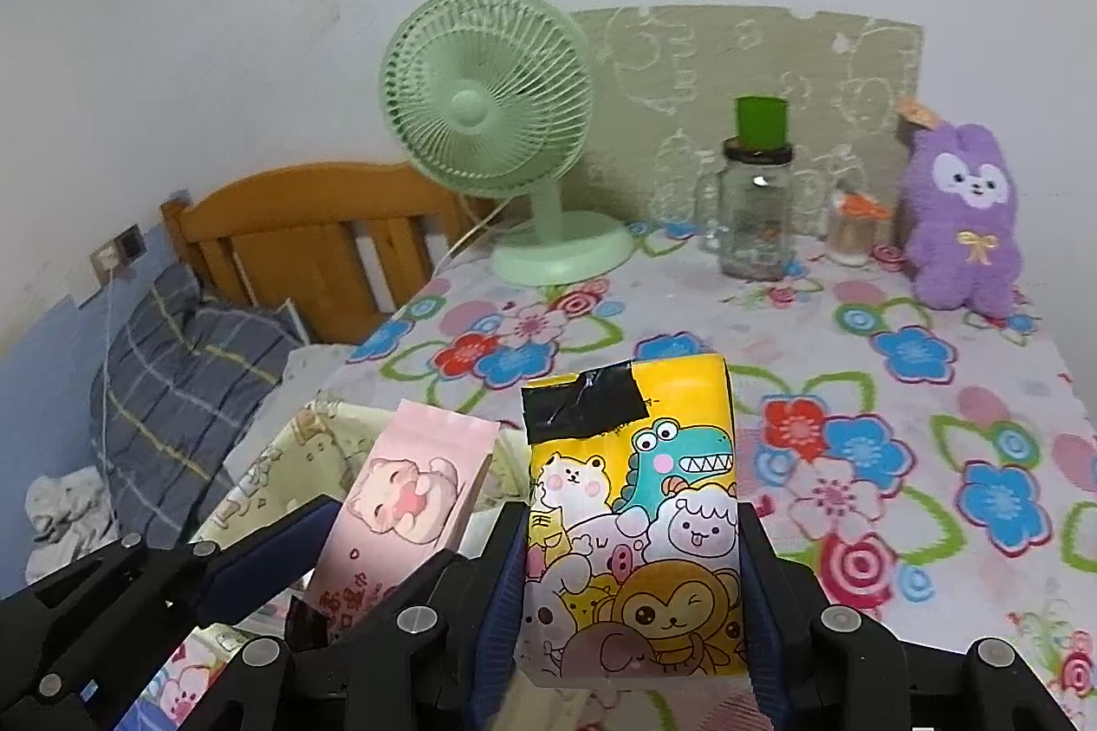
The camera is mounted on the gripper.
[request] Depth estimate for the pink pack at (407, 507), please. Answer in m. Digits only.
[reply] 0.138
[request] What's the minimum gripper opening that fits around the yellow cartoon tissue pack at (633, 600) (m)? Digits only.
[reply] 0.044
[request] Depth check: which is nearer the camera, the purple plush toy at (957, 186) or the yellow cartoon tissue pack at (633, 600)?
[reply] yellow cartoon tissue pack
